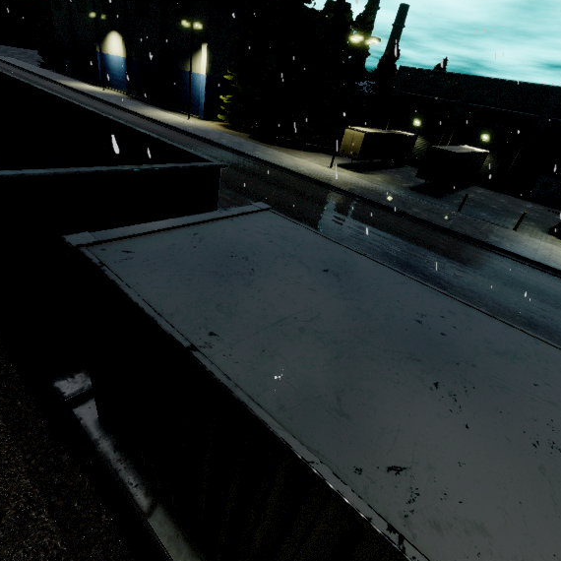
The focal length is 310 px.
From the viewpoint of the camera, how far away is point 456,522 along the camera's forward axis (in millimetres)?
1338

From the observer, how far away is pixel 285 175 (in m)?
25.4

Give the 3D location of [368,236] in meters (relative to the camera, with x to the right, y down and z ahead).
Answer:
(4.64, -2.29, 16.95)

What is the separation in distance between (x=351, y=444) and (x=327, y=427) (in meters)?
0.14

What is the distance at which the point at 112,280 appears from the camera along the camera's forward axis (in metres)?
2.30

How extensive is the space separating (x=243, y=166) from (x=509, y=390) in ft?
83.8

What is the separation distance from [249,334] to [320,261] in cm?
142

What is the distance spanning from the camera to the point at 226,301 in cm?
236

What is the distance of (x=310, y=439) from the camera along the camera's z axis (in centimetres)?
153

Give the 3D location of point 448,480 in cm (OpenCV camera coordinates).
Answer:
(80, 95, 149)

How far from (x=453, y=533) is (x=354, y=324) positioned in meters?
1.35

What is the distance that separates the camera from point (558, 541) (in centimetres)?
136

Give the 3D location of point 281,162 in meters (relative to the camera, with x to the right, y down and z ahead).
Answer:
(0.10, -10.26, 28.04)

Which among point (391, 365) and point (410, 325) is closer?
point (391, 365)

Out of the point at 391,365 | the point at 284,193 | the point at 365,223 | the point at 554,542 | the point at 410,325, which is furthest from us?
the point at 284,193

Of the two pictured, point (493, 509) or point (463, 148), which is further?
point (463, 148)

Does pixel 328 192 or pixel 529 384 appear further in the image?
pixel 328 192

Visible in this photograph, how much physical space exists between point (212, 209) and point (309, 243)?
2381mm

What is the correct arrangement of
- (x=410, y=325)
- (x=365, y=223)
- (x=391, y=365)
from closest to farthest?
(x=391, y=365), (x=410, y=325), (x=365, y=223)

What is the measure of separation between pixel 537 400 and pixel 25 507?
20.5 feet

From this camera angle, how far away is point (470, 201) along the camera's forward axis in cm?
2964

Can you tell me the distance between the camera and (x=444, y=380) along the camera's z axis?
209cm

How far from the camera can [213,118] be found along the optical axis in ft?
149
